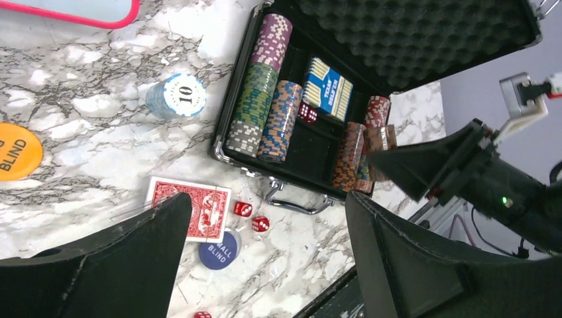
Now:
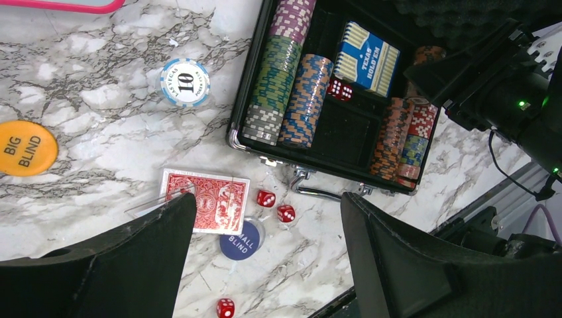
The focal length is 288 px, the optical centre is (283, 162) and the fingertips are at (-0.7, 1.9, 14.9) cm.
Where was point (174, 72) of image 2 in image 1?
[176, 84]
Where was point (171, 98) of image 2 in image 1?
[171, 108]
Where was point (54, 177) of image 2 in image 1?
[34, 183]
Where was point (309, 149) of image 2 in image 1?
[282, 163]
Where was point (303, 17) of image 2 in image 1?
[280, 50]
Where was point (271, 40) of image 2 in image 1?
[253, 66]
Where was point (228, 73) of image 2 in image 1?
[212, 93]
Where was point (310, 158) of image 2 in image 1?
[284, 170]
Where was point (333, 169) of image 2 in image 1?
[303, 181]
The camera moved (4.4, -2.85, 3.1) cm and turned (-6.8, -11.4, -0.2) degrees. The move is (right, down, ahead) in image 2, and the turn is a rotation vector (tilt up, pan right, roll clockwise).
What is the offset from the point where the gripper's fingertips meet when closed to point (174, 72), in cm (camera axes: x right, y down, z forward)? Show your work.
Same point in image 1: (176, 84)
Lens distortion: small
Without the rotation = (176, 84) rotated by (6.8, 11.4, 0.2) degrees = (235, 51)
Shift in x = 235 - 174 = 61 px
Pixels from centre = 235 - 283 = -48 px
Depth = (focal length * move right - pixels from centre * move ahead) / shift = (288 * 4.4 - (-48) * 3.1) / 61 = (1267.2 - (-148.8)) / 61 = 1416 / 61 = 23.2 cm
Right of the camera = (x - centre x) * depth / focal length = (174 - 283) * 23.2 / 288 = -8.8 cm
Down from the camera = (y - centre y) * depth / focal length = (72 - 162) * 23.2 / 288 = -7.2 cm
Offset = (right, down, depth) - fingertips = (-8.8, -7.2, 23.2) - (-0.7, 1.9, 14.9) = (-8.1, -9.1, 8.3) cm
Between the fingers? no
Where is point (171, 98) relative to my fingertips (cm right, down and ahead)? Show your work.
Same point in image 1: (171, 108)
Lens distortion: small
Without the rotation = (171, 108) rotated by (6.8, 11.4, 0.2) degrees = (231, 75)
Shift in x = 231 - 171 = 60 px
Pixels from centre = 231 - 283 = -52 px
Depth = (focal length * move right - pixels from centre * move ahead) / shift = (288 * 4.4 - (-52) * 3.1) / 60 = (1267.2 - (-161.2)) / 60 = 1428.4 / 60 = 23.8 cm
Right of the camera = (x - centre x) * depth / focal length = (171 - 283) * 23.8 / 288 = -9.3 cm
Down from the camera = (y - centre y) * depth / focal length = (98 - 162) * 23.8 / 288 = -5.3 cm
Offset = (right, down, depth) - fingertips = (-9.3, -5.3, 23.8) - (-0.7, 1.9, 14.9) = (-8.6, -7.2, 8.9) cm
Between the fingers? no
